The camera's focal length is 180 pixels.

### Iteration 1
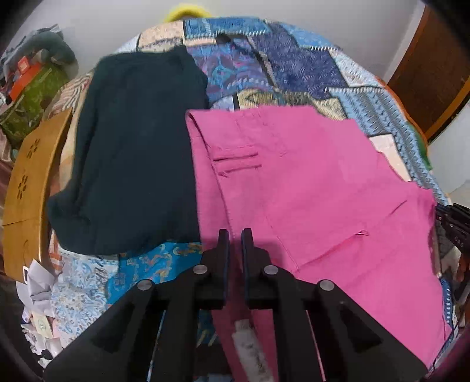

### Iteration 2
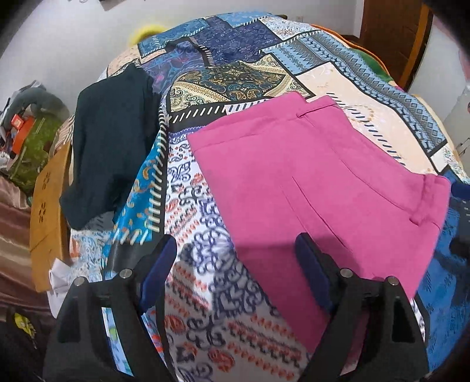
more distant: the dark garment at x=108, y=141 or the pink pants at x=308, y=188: the dark garment
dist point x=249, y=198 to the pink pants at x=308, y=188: 4.8 centimetres
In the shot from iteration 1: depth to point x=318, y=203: 16.4 centimetres
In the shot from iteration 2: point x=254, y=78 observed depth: 28.4 centimetres
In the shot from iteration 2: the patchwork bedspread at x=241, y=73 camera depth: 28.2 centimetres
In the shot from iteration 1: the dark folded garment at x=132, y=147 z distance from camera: 17.2 centimetres
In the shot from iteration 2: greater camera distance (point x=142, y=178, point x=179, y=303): point x=142, y=178
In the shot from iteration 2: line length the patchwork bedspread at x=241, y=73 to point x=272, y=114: 16.2 centimetres
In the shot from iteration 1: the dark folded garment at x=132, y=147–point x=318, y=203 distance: 20.4 centimetres
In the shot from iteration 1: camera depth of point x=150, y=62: 21.2 centimetres
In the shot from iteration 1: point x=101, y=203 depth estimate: 16.0 centimetres
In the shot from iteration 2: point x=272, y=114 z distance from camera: 18.8 centimetres
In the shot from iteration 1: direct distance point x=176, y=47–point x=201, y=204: 27.7 centimetres
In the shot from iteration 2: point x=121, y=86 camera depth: 27.2 centimetres
